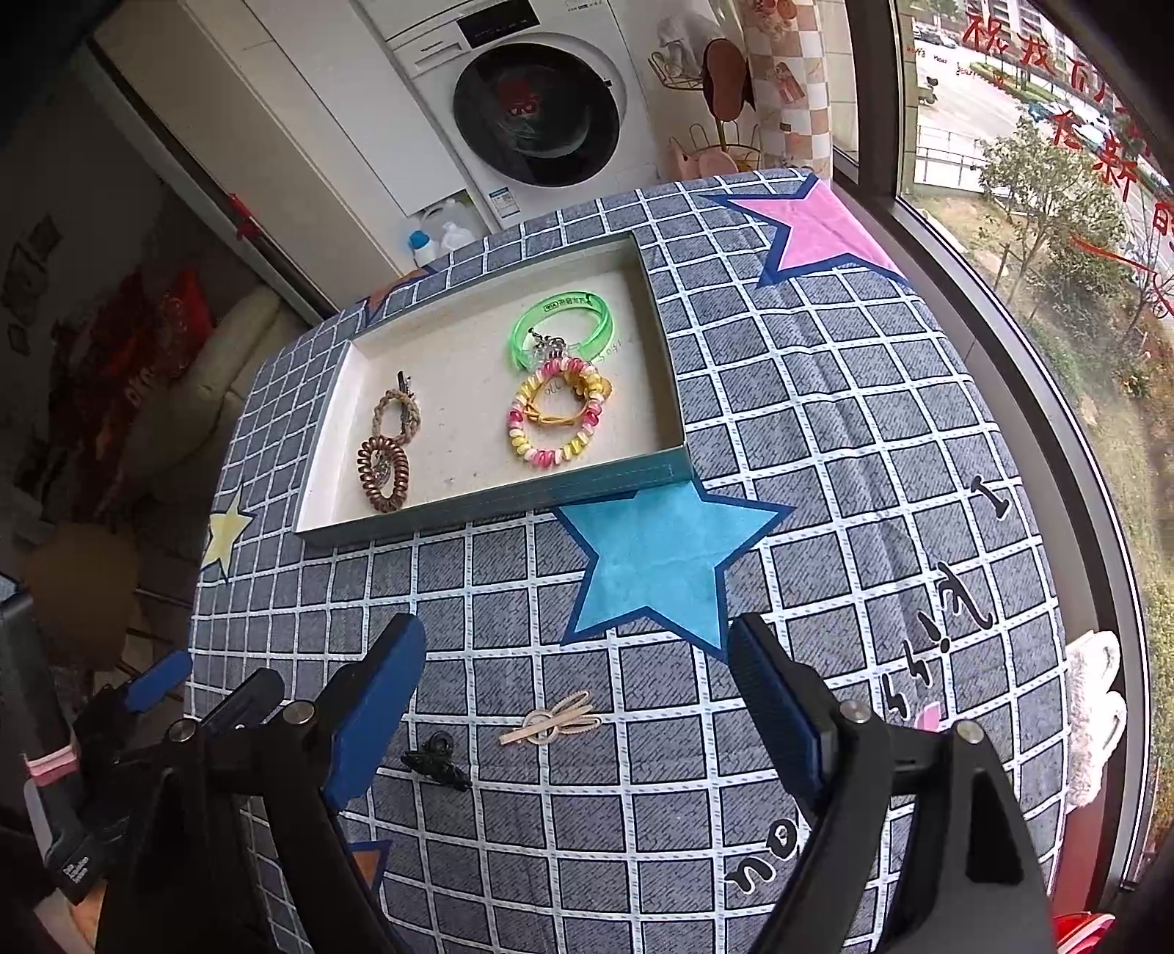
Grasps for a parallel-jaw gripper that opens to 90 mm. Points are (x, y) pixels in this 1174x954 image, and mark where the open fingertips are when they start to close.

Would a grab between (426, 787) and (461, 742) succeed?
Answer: Yes

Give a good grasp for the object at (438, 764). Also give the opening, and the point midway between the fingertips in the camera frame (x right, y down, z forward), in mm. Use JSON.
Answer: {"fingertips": [[423, 779], [467, 748]], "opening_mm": 38, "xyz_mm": [-73, 147, 214]}

